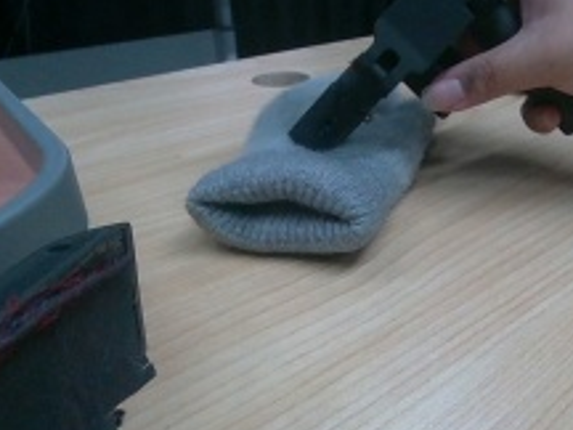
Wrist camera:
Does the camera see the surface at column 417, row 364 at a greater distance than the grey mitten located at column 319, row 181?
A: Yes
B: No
B
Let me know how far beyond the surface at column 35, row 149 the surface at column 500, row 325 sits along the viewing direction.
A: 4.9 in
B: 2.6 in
B
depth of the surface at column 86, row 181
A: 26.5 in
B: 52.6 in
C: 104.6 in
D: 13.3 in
D
